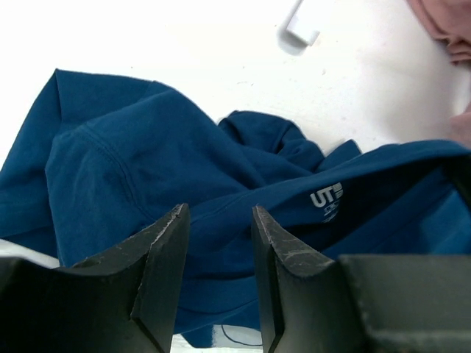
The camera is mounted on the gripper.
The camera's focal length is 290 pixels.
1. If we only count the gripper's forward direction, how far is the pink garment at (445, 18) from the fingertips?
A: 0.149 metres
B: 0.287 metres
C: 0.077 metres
B
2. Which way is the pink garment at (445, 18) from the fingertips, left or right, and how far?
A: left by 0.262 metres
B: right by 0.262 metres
B
